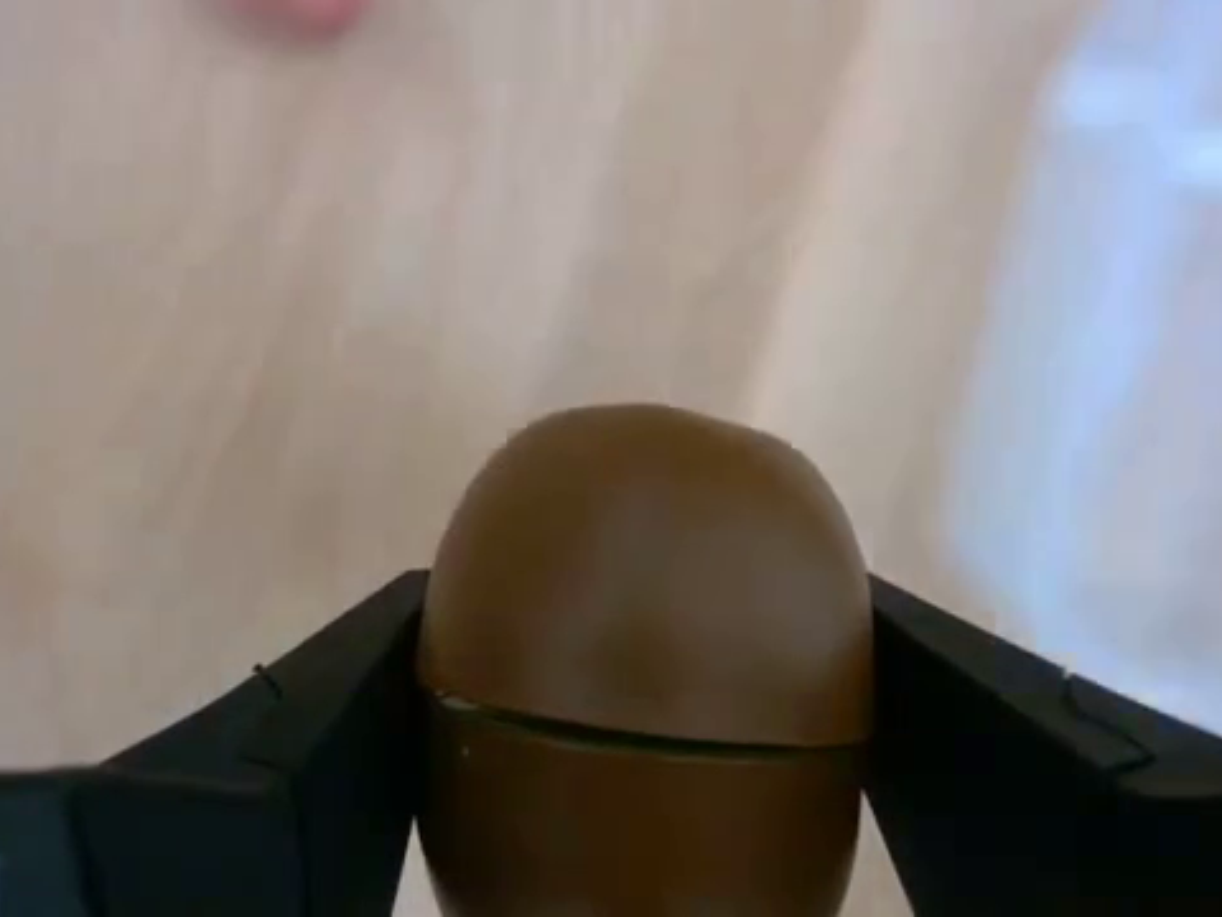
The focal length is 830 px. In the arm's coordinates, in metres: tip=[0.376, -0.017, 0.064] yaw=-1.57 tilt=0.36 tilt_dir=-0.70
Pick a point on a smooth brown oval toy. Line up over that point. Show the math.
Smooth brown oval toy: pixel (645, 645)
Spot straight below the gripper: (626, 604)
Offset right in the image ~ -0.009 m, after correcting for the viewing angle (in raw pixels, the point is right of the landing spot)
Offset up in the image ~ 0.004 m
Image right, in the arm's axes = (cos(yaw), sin(yaw)) = (cos(-1.57), sin(-1.57)) = (0.001, -1.000)
Image up, in the arm's axes = (-sin(yaw), cos(yaw)) = (1.000, 0.001)
Move = offset right * image right + offset up * image up = -0.009 * (0.001, -1.000) + 0.004 * (1.000, 0.001) = (0.004, 0.009) m
Goal = tip + move = (0.376, -0.017) + (0.004, 0.009) = (0.380, -0.008) m
Length of the move = sqrt(0.004**2 + 0.009**2) = 0.010 m
Lined up before the move (within 0.02 m)? 0.010 < 0.02, so yes
